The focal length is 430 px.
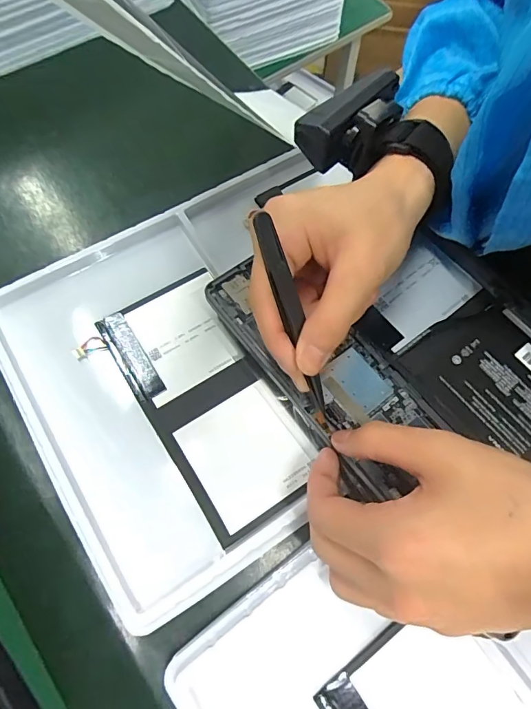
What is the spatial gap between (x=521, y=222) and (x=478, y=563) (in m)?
0.166

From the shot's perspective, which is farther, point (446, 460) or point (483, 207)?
point (483, 207)

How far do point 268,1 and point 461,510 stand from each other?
75.3 cm

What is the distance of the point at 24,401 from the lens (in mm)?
282

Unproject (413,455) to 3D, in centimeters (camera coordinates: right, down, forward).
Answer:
(7.0, 4.8, 20.7)

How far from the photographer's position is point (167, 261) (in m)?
0.332

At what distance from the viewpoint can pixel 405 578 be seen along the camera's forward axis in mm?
178

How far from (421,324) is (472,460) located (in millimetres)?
115

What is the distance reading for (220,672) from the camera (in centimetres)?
23.4

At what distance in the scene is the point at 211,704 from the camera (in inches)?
9.08

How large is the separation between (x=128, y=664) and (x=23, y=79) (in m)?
0.495

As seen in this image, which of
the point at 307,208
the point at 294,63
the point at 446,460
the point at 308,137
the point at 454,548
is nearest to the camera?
the point at 454,548

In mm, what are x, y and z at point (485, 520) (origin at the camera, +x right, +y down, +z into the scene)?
(89, 66, 175)

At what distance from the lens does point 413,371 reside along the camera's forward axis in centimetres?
27.3

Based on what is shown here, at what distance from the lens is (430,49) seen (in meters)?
0.298

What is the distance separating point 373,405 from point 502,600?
11.6cm

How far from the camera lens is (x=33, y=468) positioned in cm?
28.9

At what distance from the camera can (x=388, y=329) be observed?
0.284 m

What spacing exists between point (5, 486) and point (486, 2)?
0.439 meters

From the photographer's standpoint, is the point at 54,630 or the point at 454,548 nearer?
the point at 454,548

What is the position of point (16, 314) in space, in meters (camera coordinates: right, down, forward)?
(-0.175, -0.028, 0.306)

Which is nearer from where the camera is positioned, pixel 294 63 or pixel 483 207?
pixel 483 207

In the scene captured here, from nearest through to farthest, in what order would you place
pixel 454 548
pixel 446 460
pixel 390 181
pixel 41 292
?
pixel 454 548
pixel 446 460
pixel 390 181
pixel 41 292
